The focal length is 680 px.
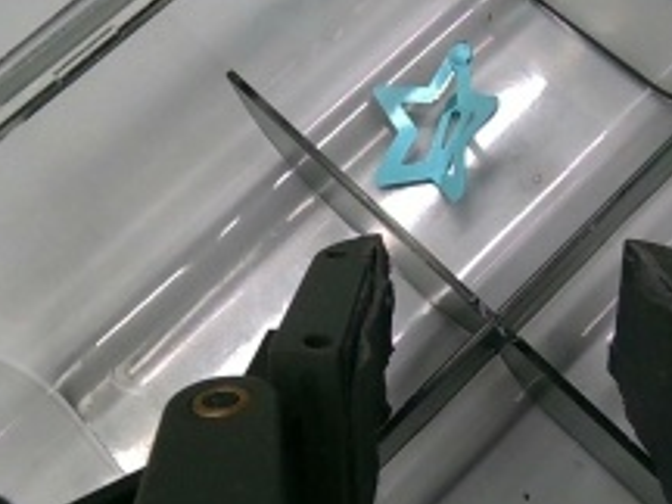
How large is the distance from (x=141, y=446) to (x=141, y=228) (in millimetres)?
41

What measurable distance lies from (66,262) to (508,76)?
0.301 feet

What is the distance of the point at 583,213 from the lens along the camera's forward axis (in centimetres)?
11.7

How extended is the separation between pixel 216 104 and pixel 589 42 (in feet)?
0.247

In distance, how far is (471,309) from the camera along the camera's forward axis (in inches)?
3.78

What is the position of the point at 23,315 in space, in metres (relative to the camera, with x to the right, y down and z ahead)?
(-0.057, 0.012, 0.137)

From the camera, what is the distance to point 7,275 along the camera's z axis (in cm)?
14.0

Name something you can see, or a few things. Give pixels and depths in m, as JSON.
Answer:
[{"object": "star clip", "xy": [430, 141], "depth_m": 0.128}]

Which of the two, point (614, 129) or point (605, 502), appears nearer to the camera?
point (605, 502)

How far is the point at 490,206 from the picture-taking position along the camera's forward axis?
122 mm

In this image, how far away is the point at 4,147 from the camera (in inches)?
5.92

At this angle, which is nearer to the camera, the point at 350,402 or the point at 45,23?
the point at 350,402

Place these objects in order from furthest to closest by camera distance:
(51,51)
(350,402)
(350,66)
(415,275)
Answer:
(350,66)
(415,275)
(51,51)
(350,402)

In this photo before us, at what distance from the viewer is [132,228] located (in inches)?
5.39

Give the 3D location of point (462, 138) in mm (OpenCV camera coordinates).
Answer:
(24, -21, 125)

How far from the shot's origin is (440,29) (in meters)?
0.137

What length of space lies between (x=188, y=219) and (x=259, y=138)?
0.021m

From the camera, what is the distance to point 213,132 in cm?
14.0
